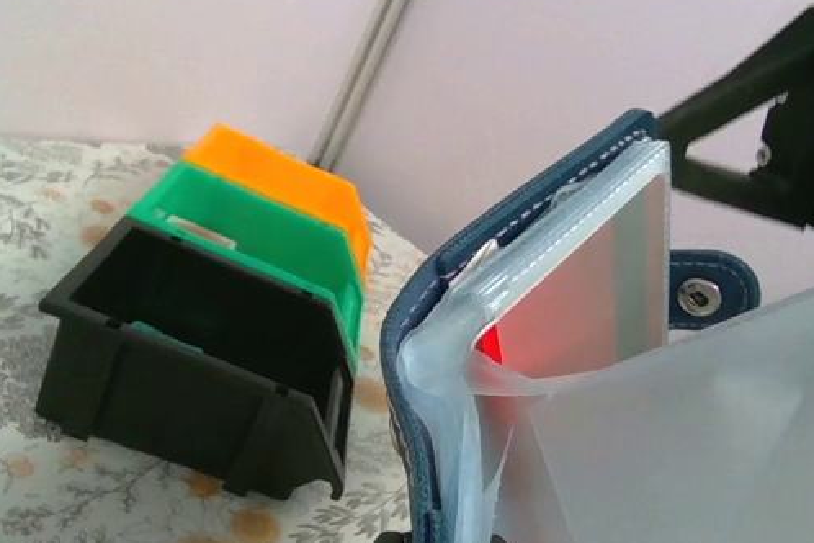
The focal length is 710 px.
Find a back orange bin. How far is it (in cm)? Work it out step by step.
Pixel: (226, 154)
Edges: (208, 132), (370, 240)
Apparent span = sqrt((370 - 208)^2 + (240 - 132)^2) = 195 px
Actual span ≈ 17.5 cm
Distance = focal length * actual span / apparent span = 710 * 17.5 / 195 = 63.7 cm
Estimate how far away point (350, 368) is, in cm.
48.3
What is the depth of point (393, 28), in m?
0.89
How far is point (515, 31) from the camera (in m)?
0.82
